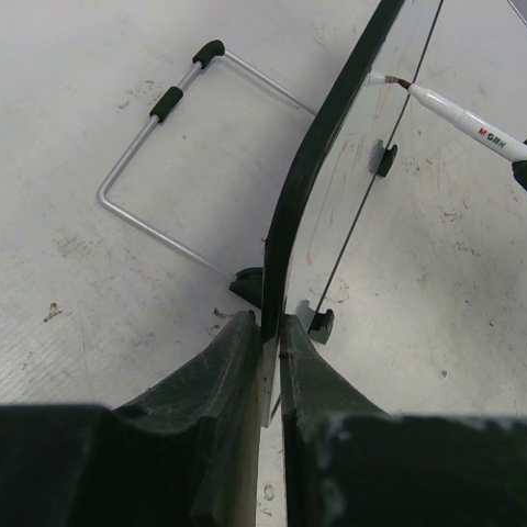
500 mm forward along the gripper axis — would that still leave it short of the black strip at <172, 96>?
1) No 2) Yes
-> 1
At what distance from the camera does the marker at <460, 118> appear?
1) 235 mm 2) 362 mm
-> 1
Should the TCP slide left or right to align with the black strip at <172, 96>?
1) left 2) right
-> 1
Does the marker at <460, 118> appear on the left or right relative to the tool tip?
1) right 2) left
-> 1
